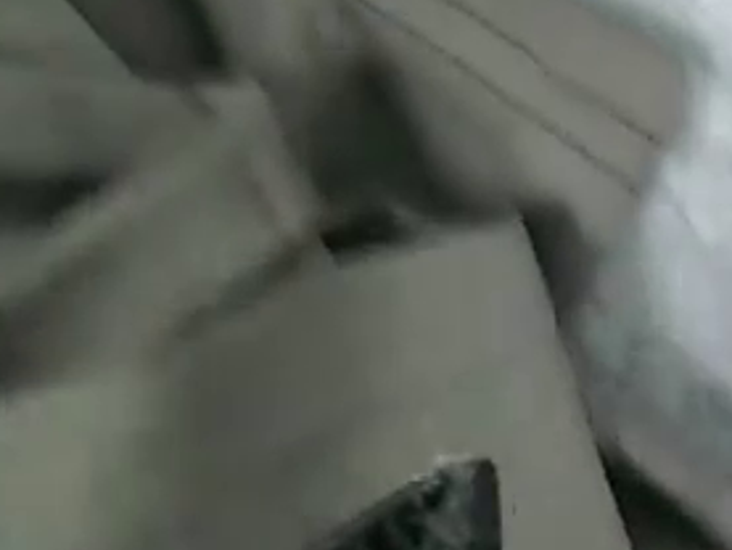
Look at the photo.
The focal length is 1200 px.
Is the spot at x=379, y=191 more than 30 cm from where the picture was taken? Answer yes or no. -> no
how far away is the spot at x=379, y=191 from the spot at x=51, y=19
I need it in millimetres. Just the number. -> 55
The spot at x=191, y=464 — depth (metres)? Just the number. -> 0.189
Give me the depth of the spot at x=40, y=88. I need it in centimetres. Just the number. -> 18.5
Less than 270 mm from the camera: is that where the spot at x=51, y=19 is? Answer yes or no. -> yes
